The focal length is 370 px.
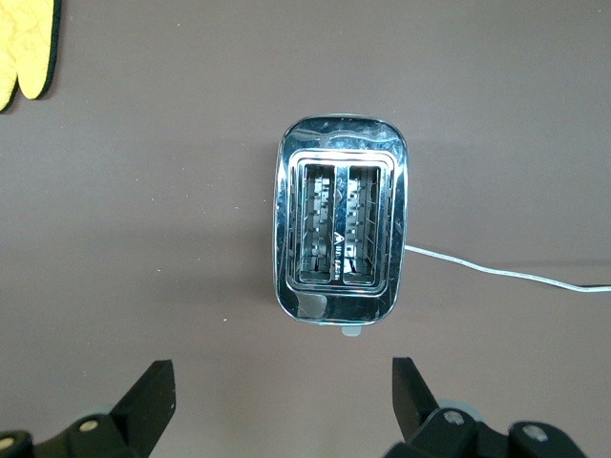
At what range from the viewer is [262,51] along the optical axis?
1.917ft

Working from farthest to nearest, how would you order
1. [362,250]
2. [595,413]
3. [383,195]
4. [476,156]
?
[595,413] → [476,156] → [362,250] → [383,195]

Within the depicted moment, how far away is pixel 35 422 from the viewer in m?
0.684

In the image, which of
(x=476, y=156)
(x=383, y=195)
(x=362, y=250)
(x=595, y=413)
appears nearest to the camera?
(x=383, y=195)

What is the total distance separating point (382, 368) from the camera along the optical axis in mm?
636

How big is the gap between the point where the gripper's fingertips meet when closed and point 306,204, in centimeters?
32.2

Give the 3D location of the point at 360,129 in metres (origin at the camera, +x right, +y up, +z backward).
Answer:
(0.059, 0.114, -0.417)

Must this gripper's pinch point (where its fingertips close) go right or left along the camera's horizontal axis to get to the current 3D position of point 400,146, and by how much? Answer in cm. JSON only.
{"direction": "right", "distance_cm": 11.6}

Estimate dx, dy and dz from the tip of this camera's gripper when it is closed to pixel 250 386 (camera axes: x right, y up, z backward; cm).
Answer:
(-9.0, -21.8, -48.9)

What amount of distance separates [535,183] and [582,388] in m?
0.361

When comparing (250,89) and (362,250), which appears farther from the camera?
(250,89)

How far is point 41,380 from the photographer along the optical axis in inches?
26.48

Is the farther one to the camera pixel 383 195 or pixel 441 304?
pixel 441 304

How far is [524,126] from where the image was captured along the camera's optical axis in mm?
578

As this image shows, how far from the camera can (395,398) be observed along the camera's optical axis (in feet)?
0.490

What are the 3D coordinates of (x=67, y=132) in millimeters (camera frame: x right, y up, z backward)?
(-403, 165, -614)

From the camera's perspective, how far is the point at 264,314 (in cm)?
63.5

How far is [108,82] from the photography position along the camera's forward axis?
0.602m

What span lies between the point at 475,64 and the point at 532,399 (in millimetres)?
566

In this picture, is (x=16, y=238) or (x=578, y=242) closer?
(x=578, y=242)

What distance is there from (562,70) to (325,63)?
36.7 centimetres

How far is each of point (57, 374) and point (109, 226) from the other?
0.298 metres

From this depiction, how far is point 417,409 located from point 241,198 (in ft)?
1.741

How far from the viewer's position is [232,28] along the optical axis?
1.911 ft

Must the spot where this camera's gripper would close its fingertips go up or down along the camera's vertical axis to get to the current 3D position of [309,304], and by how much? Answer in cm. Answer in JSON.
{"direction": "down", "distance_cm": 2.9}

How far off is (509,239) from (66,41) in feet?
2.601

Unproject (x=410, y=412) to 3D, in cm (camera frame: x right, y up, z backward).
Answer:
(3.4, -6.0, -12.1)
